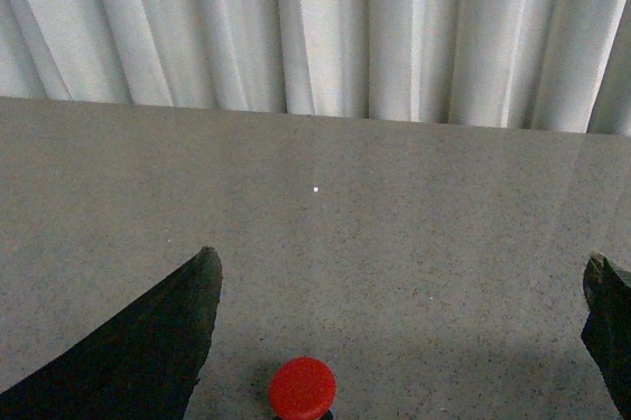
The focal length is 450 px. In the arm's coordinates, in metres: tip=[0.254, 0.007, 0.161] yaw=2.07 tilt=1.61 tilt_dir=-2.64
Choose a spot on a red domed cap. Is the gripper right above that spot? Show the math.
Red domed cap: pixel (300, 388)
Where the gripper would land: below the image
Error right in the image ≈ -0.037 m
Error up in the image ≈ 0.085 m
Image right, in the arm's axes = (cos(yaw), sin(yaw)) = (cos(2.07), sin(2.07)) = (-0.479, 0.878)
Image up, in the arm's axes = (-sin(yaw), cos(yaw)) = (-0.878, -0.479)
Move = error right * image right + error up * image up = -0.037 * (-0.479, 0.878) + 0.085 * (-0.878, -0.479) = (-0.057, -0.073) m
Goal = tip + move = (0.254, 0.007) + (-0.057, -0.073) = (0.197, -0.066) m
Length of the move = sqrt((-0.057)^2 + (-0.073)^2) = 0.093 m
Lined up (within 0.02 m)? 0.093 >= 0.02, so no
